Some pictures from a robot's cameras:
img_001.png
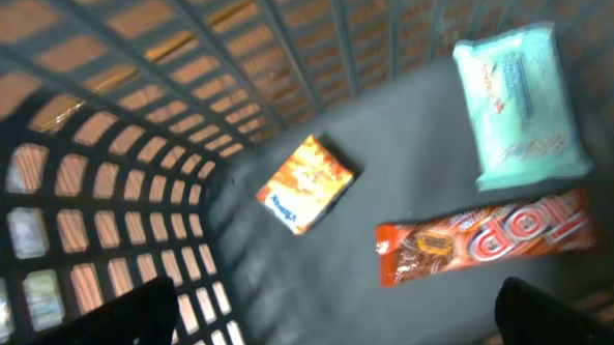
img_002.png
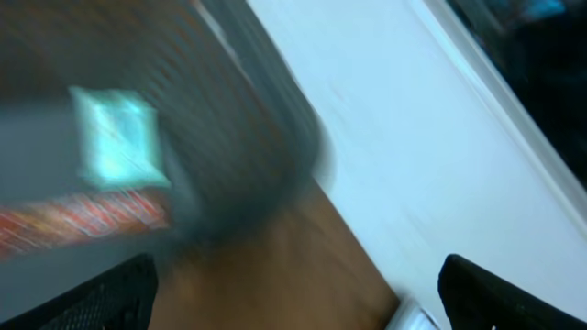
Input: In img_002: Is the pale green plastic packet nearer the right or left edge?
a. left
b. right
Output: a. left
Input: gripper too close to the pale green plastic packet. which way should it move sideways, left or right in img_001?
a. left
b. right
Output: a. left
